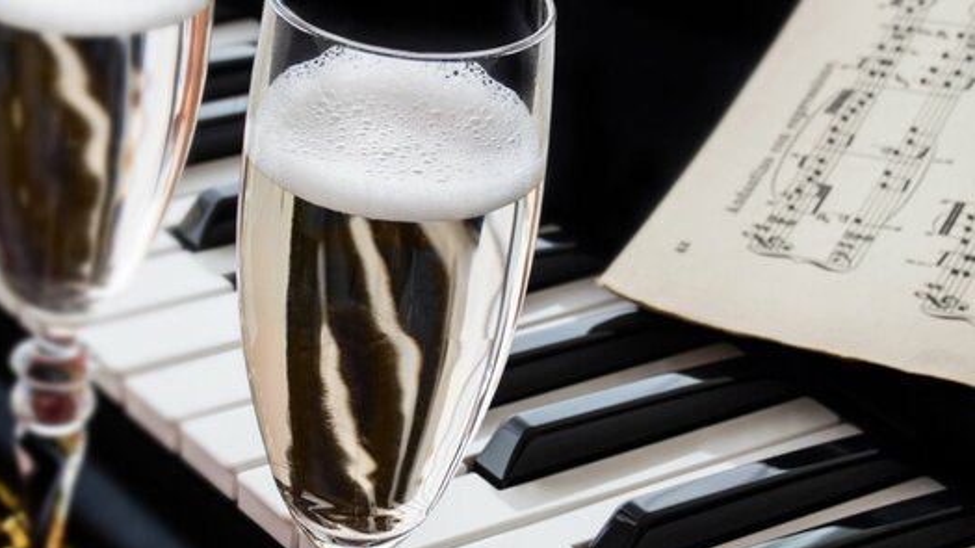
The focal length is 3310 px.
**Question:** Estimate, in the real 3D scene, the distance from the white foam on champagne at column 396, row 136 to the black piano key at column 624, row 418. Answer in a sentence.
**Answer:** The estimated distance from the black piano key at column 624, row 418 to the white foam on champagne at column 396, row 136 is 200 mm.

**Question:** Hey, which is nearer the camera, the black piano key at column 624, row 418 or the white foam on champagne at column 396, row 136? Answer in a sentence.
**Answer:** Of the black piano key at column 624, row 418 and the white foam on champagne at column 396, row 136, the shallower in depth is the white foam on champagne.

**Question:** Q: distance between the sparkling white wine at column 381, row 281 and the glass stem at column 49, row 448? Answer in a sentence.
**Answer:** The distance from the sparkling white wine at column 381, row 281 to the glass stem at column 49, row 448 is 220 mm.

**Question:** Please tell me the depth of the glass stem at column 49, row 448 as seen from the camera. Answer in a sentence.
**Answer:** The range from the camera to the glass stem at column 49, row 448 is 804 mm.

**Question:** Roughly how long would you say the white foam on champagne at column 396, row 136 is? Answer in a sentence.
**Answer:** The length of the white foam on champagne at column 396, row 136 is about 53 mm.

